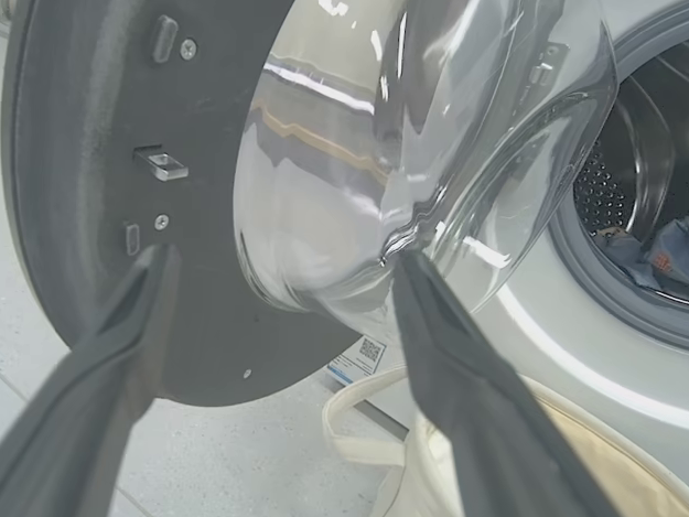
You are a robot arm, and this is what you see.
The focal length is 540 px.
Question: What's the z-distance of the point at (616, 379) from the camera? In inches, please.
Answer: Approximately 22.9 inches.

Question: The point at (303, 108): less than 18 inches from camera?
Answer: yes

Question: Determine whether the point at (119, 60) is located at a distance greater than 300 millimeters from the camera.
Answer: no

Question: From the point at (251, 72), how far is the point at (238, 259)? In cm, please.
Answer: I get 7.9 centimeters.

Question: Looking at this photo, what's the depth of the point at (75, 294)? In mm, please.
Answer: Roughly 168 millimeters from the viewpoint.

